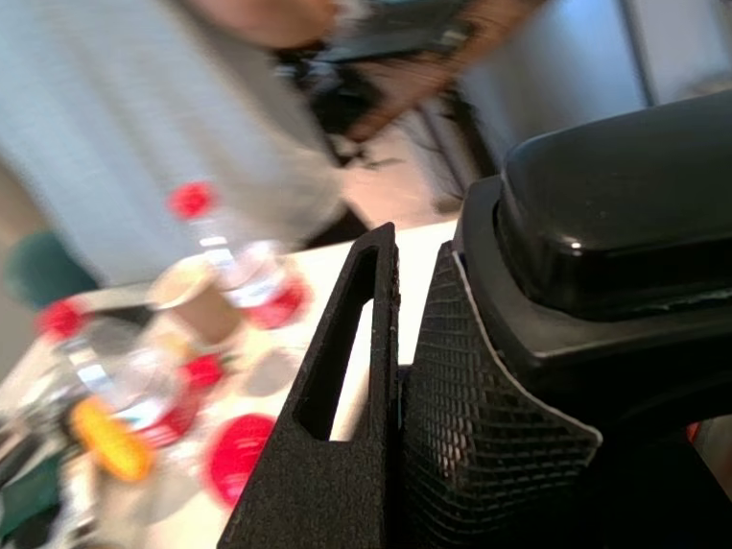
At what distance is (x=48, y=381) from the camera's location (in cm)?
81.4

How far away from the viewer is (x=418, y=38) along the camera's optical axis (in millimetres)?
1202

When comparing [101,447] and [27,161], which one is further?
[27,161]

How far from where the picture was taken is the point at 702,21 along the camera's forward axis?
145.9cm

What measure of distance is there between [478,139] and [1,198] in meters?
1.613

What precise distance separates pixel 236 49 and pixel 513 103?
46.75 inches

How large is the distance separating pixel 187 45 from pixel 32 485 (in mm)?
509

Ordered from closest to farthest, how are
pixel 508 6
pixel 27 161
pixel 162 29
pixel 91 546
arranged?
pixel 91 546, pixel 162 29, pixel 27 161, pixel 508 6

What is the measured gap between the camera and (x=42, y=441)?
30.41 inches

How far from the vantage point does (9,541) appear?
2.162ft

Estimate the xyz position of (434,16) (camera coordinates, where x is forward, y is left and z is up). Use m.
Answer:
(1.241, -0.138, 0.515)

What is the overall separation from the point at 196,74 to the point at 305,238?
257 millimetres

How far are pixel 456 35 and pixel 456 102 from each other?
11.13 inches

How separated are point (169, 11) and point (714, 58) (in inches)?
54.97

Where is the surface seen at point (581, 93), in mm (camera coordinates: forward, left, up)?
(1682, -597, 498)

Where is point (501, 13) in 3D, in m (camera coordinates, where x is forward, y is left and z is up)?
(1.125, -0.249, 0.476)

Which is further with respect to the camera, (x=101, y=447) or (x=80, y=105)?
(x=80, y=105)

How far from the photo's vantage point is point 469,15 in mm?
1176

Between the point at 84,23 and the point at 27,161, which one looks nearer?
the point at 84,23

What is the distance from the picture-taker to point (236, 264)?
22.17 inches

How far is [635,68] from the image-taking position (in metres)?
1.586

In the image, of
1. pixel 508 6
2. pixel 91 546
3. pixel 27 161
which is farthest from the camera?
pixel 508 6

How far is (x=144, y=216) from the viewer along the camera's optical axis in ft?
2.912
